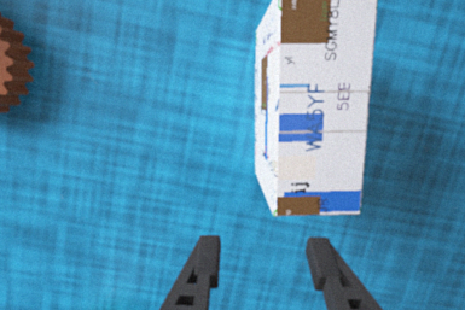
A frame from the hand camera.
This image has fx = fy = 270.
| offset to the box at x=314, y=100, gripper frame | 1.6 cm to the right / 4.4 cm up / 2.3 cm forward. |
